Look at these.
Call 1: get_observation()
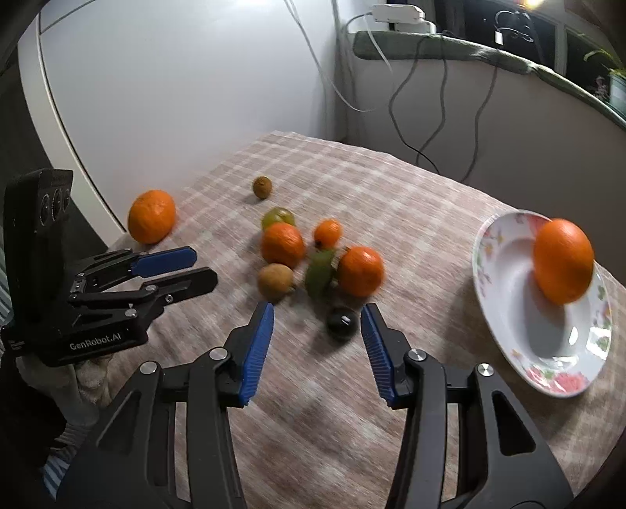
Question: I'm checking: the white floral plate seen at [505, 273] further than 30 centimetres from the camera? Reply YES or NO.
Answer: NO

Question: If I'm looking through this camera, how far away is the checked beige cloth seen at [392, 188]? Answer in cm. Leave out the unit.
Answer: 26.7

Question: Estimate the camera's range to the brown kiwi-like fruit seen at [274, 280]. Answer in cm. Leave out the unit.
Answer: 18.0

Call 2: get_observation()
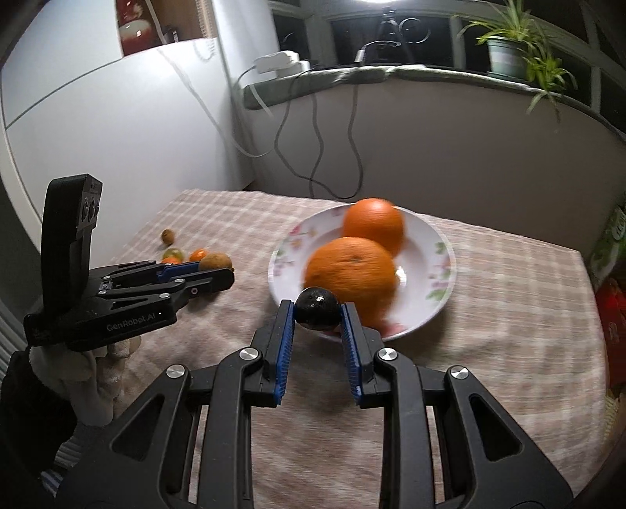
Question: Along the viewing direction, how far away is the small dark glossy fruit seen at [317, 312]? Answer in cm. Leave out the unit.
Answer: 11.1

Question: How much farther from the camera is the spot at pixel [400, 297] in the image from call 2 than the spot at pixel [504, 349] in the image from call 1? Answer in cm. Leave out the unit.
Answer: 10.8

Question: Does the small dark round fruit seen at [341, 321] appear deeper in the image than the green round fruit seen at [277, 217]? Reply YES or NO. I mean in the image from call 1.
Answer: NO

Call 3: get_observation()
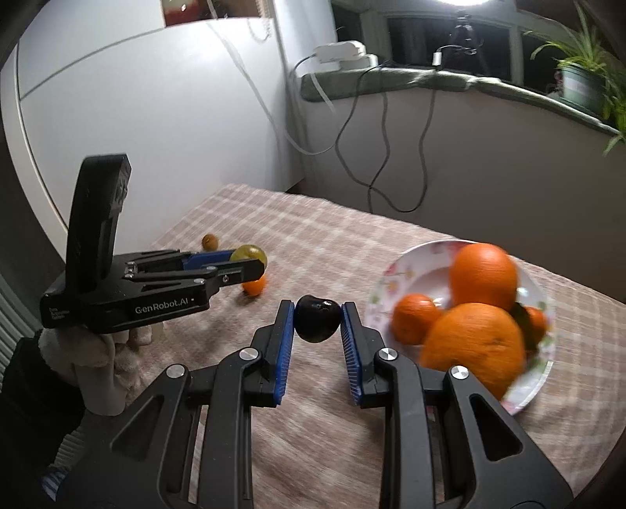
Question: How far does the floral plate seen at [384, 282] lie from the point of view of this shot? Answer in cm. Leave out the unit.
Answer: 20.1

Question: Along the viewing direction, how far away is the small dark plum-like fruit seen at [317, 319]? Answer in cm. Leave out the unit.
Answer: 10.9

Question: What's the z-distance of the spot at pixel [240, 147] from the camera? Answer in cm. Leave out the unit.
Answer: 52.1

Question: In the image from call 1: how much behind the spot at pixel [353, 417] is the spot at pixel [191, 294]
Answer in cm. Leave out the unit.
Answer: 2.0

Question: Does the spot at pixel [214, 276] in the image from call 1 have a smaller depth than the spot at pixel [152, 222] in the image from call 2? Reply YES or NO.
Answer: YES

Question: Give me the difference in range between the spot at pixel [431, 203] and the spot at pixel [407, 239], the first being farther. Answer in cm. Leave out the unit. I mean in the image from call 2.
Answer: 32.3

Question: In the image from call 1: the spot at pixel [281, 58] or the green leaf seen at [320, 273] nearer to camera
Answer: green leaf seen at [320, 273]

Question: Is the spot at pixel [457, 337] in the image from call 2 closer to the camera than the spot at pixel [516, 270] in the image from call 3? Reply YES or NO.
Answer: NO

